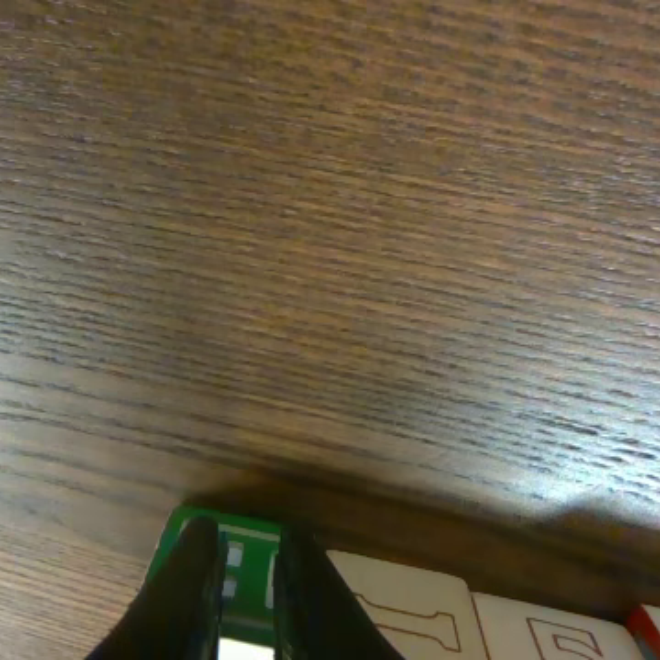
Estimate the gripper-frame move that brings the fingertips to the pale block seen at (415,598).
Getting the fingertips onto the pale block seen at (415,598) requires moving 3.2 centimeters right, 2.1 centimeters down and 0.8 centimeters forward.
